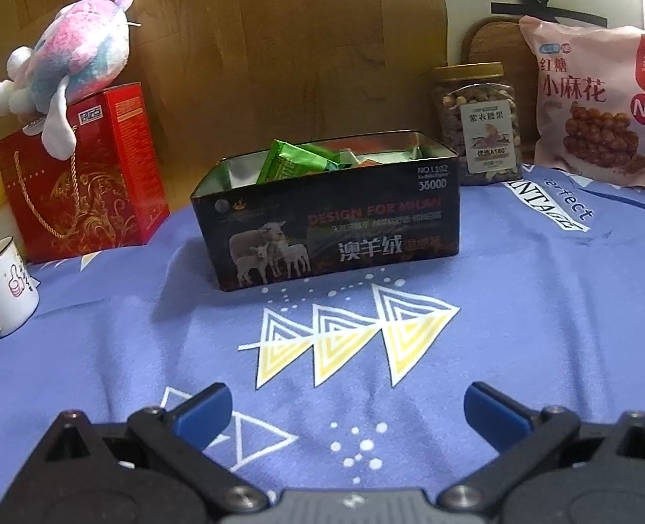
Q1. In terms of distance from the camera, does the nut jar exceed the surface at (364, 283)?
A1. yes

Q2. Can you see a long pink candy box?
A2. no

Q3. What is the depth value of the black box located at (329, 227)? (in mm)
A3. 278 mm

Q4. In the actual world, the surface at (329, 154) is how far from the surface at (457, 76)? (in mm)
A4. 188 mm

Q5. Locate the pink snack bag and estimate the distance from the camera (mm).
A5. (597, 107), 349 mm

